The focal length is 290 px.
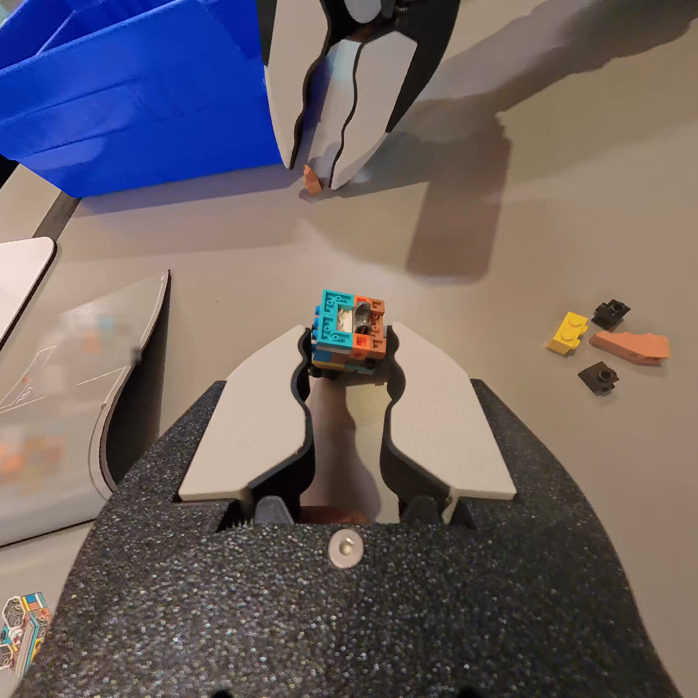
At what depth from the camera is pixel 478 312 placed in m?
0.157

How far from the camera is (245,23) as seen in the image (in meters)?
0.310

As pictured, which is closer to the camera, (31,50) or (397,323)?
(397,323)

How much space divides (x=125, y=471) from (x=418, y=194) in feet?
0.843

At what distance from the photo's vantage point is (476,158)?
0.197 metres

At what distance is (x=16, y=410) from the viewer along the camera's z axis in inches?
7.42

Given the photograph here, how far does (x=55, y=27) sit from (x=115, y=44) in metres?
0.257

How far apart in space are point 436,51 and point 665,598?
0.249 meters

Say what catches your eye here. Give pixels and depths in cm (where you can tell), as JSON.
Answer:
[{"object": "yellow brick", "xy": [566, 332], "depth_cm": 13.1}, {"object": "tan wedge plate", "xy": [630, 345], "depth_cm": 12.5}, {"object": "blue bin", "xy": [143, 102], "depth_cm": 21.5}, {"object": "open instruction booklet", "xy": [75, 377]}]

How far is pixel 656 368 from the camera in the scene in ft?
0.414

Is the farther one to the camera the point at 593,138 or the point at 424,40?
the point at 593,138

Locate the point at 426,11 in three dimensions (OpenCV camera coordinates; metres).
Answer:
(0.037, -0.159, 0.138)

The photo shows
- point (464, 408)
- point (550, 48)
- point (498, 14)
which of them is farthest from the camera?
point (498, 14)

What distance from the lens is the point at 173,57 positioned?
7.37 inches

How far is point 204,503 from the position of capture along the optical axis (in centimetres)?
6.1

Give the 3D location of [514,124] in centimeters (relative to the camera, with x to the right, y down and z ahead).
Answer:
(11.3, -15.3, 19.9)

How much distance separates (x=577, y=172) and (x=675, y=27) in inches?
5.40

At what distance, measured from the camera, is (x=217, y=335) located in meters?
0.199
